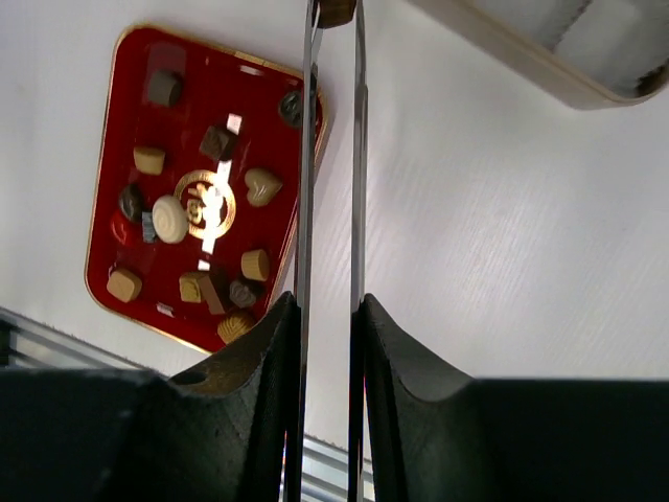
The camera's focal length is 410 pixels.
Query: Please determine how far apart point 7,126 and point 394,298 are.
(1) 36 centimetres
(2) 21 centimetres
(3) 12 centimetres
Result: 1
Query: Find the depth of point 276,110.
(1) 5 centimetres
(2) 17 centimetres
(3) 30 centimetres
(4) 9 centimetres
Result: 3
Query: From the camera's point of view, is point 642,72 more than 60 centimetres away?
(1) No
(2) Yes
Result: 1
